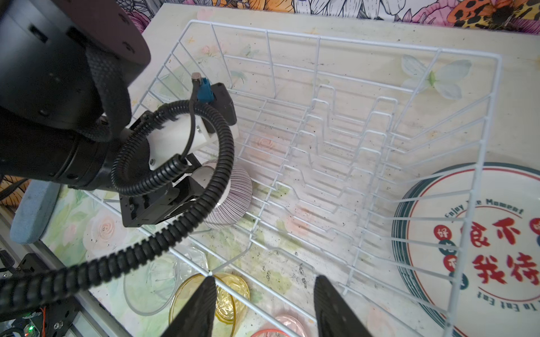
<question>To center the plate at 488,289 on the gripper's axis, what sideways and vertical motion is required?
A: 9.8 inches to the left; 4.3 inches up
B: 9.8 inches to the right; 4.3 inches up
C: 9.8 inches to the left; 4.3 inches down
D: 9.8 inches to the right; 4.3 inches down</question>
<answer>D</answer>
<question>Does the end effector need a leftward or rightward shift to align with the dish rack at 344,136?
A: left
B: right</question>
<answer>B</answer>
